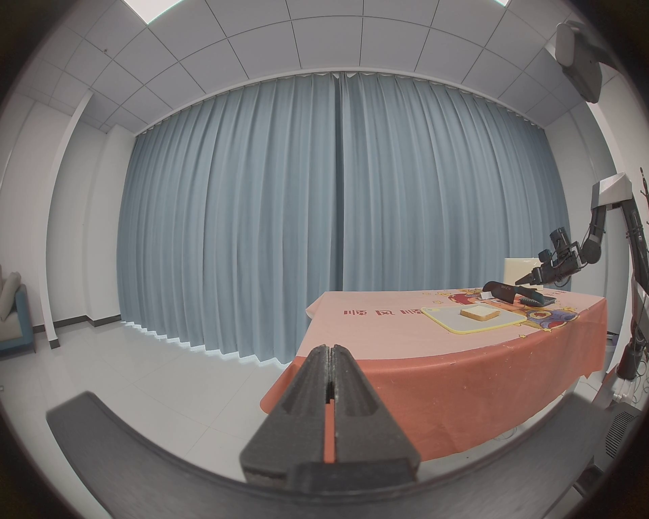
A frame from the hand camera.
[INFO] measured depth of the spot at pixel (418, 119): 124.7 centimeters
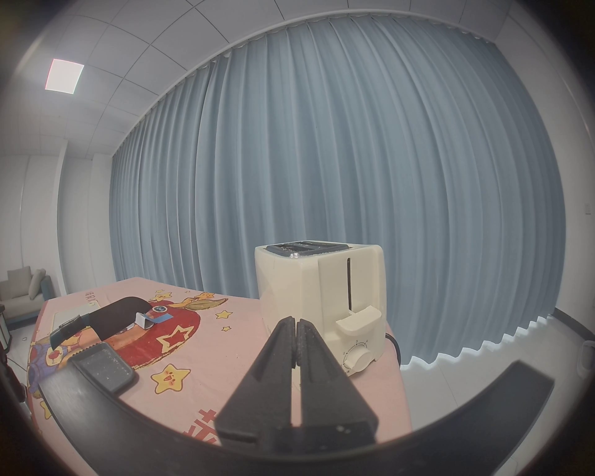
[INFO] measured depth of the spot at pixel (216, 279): 109.5 centimeters
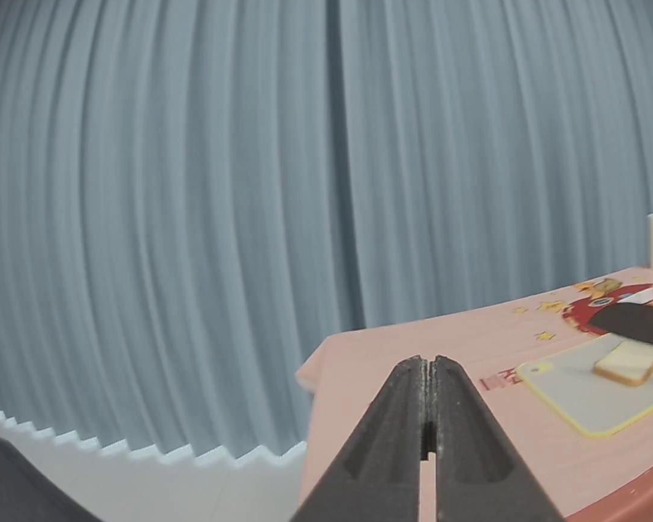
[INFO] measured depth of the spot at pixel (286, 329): 125.6 centimeters
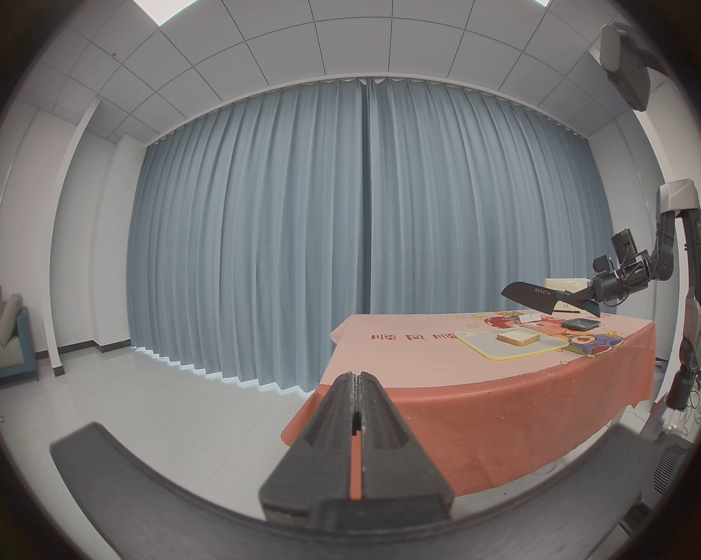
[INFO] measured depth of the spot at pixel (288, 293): 136.9 centimeters
